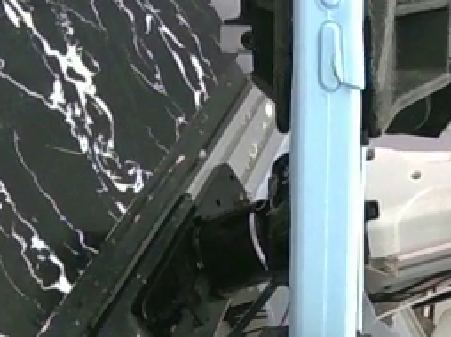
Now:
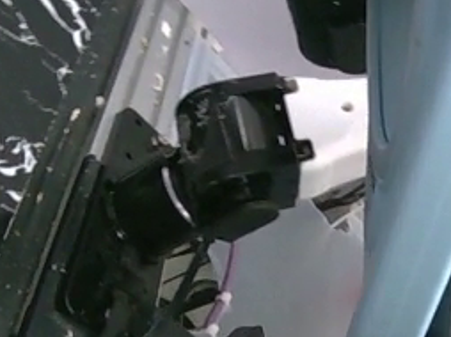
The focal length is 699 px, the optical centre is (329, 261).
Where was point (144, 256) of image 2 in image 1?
[214, 289]
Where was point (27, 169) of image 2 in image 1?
[135, 189]
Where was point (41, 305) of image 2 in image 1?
[120, 306]
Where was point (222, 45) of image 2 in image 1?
hidden
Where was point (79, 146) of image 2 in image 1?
[178, 185]
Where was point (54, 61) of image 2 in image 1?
[175, 110]
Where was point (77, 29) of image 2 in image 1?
[198, 90]
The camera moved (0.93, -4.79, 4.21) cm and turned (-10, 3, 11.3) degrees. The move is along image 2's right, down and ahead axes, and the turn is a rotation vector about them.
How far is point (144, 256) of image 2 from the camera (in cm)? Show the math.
Match in image 1: (214, 289)
Lens distortion: small
With the camera's turn undone = (214, 289) rotated by (10, -3, -11.3) degrees = (171, 193)
Disparity in y = 193 - 256 = -63 px
Pixels from centre = 193 - 261 = -68 px
Depth = (focal length * move down - pixels from centre * move ahead) / disparity = (699 * (-4.79) - (-68) * 4.21) / (-63) = (-3348.21 - (-286.28)) / (-63) = -3061.93 / (-63) = 48.6 cm
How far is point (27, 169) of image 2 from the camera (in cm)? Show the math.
Match in image 1: (135, 189)
Lens distortion: small
With the camera's turn undone = (135, 189) rotated by (10, -3, -11.3) degrees = (65, 106)
Disparity in y = 106 - 169 = -63 px
Pixels from centre = 106 - 261 = -155 px
Depth = (focal length * move down - pixels from centre * move ahead) / disparity = (699 * (-4.79) - (-155) * 4.21) / (-63) = (-3348.21 - (-652.55)) / (-63) = -2695.66 / (-63) = 42.8 cm
